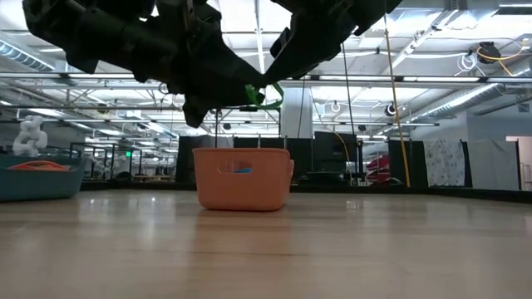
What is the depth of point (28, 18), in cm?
29.2
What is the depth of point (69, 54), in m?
0.291
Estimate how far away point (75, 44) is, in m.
0.290
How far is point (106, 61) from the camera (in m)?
0.301
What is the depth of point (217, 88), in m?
0.315
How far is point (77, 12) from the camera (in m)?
0.305
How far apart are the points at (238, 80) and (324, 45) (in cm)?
10.1
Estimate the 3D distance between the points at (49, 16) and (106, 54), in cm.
7.3
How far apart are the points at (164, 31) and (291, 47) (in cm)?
13.4
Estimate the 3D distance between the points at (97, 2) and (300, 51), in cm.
22.6
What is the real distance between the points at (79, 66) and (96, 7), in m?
0.066
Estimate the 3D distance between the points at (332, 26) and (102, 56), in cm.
25.0
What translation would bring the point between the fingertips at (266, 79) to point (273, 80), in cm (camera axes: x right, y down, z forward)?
0.8, 0.2, -0.2
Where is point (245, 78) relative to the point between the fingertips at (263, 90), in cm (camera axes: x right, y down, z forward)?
-1.8, -0.7, -2.4
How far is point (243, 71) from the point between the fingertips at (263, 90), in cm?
3.3
